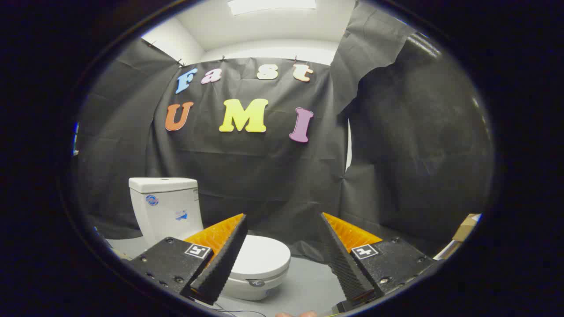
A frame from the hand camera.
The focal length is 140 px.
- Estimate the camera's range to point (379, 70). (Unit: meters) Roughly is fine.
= 0.40
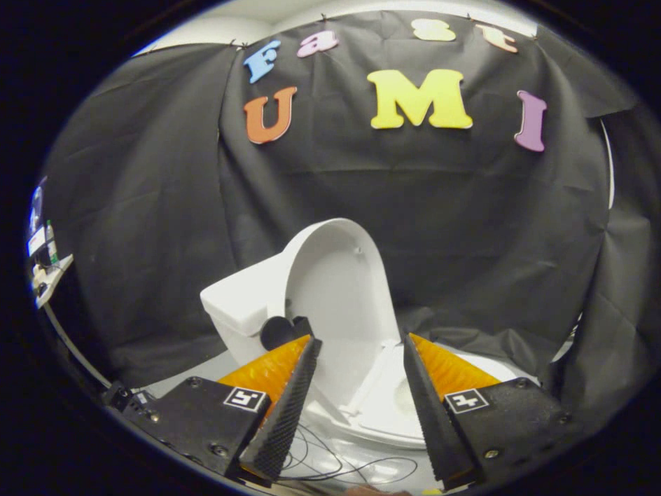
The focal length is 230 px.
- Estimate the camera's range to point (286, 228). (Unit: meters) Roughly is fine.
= 1.12
